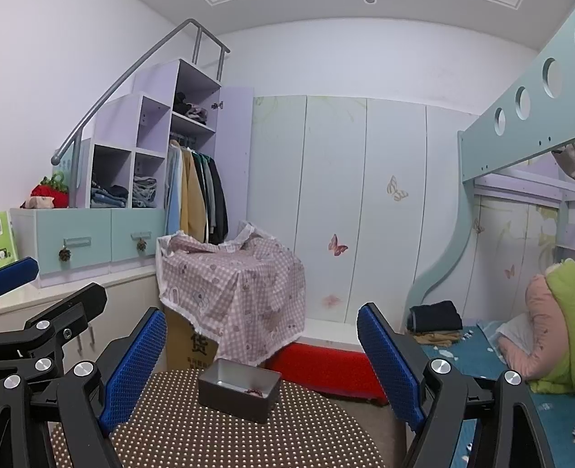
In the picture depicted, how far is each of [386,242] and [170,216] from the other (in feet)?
4.275

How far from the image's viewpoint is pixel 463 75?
4.863 feet

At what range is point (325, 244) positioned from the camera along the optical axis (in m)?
1.818

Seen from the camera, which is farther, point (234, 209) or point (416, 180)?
point (234, 209)

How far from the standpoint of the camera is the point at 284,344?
58.99 inches

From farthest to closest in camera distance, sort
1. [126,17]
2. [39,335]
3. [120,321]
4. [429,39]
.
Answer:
[429,39] > [126,17] > [120,321] > [39,335]

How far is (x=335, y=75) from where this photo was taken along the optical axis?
174.9cm

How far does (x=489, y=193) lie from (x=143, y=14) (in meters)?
2.661

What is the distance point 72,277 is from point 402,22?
2.624m

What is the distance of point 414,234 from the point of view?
1652 mm

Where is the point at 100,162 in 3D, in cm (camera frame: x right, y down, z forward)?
(-97.4, -38.4, 120.5)

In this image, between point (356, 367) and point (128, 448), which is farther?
point (356, 367)

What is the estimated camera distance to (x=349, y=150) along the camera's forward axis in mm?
1740

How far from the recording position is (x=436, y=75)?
154.6 centimetres

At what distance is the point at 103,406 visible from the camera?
0.058m

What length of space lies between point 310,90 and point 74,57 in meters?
1.554

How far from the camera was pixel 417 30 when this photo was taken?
60.69 inches

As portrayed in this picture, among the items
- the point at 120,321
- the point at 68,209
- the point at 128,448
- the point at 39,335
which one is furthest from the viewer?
the point at 120,321

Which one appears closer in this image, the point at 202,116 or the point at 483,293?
the point at 483,293

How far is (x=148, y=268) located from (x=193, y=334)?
406 millimetres

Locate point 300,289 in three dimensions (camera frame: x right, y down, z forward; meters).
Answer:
(0.084, 0.341, 1.708)

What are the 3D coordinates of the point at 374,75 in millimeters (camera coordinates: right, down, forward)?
(632, -1098, 1674)

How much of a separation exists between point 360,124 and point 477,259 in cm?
117.1
